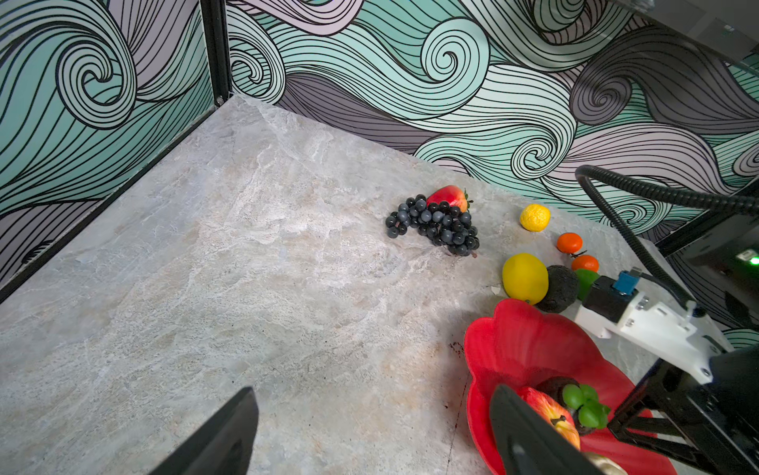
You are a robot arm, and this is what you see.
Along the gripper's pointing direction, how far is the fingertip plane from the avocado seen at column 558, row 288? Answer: approximately 0.284 metres
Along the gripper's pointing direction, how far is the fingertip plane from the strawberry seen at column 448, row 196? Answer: approximately 0.411 metres
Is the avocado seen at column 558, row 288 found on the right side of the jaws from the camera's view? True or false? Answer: true
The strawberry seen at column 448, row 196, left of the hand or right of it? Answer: right
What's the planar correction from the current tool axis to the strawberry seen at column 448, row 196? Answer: 0.142 metres to the right, 0.058 metres down
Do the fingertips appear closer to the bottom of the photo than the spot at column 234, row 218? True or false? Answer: true
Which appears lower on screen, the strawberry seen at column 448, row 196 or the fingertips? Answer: the fingertips
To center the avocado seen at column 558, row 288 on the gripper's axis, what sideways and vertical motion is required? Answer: 0.298 metres to the right, 0.160 metres down
